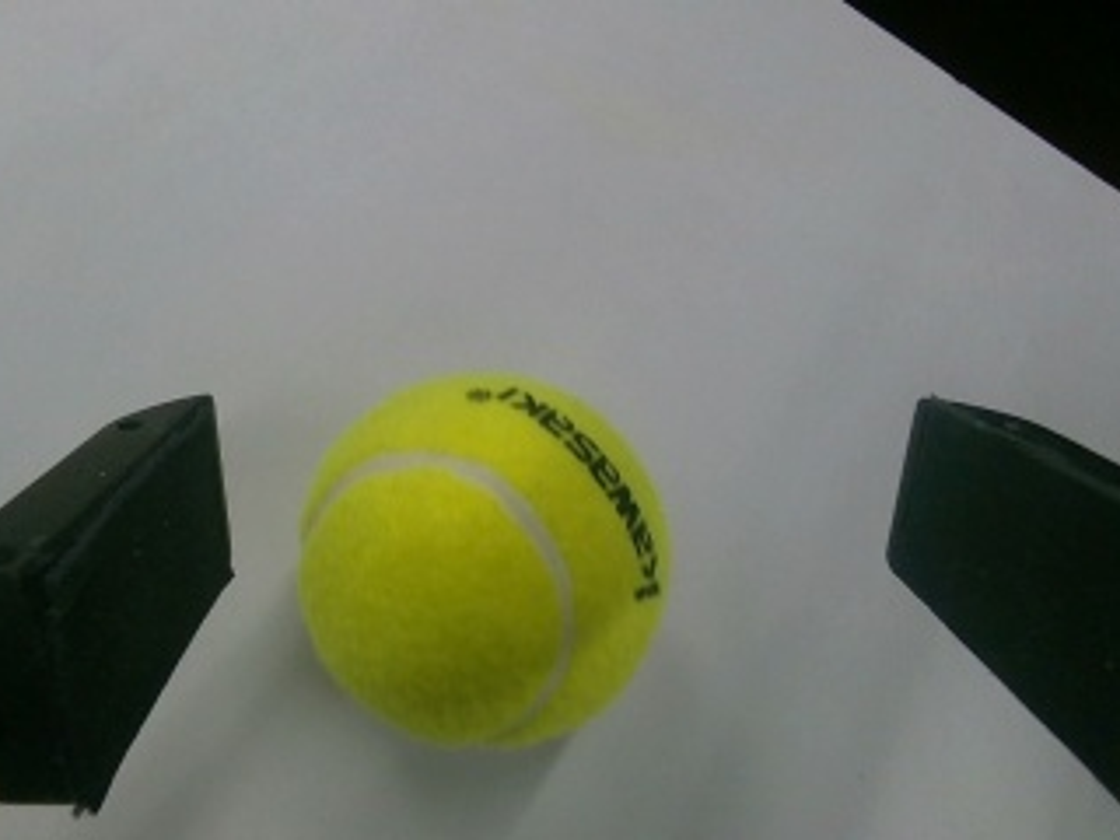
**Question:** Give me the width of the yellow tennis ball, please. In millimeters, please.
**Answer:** Something like 61 millimetres.

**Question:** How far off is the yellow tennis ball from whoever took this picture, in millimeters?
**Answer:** The camera is 110 millimetres from the yellow tennis ball.

